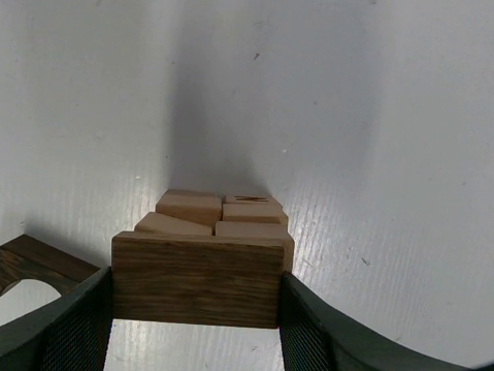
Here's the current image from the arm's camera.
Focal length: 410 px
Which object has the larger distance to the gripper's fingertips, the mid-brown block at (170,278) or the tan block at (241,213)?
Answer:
The tan block.
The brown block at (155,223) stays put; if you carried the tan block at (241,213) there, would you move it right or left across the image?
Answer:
Left.
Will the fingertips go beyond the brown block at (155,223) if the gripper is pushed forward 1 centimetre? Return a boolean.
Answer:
False
